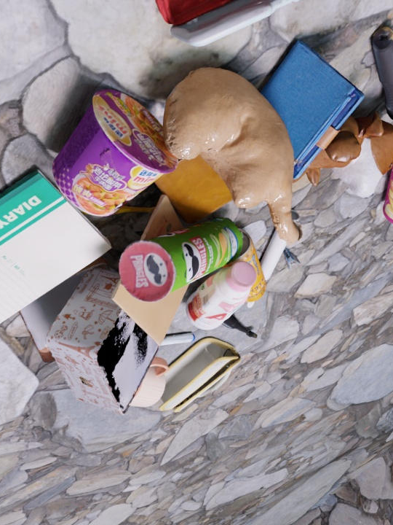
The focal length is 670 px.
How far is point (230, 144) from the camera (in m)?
0.713
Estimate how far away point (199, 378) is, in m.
1.251
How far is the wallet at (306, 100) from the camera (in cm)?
80.4
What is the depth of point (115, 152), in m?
0.659
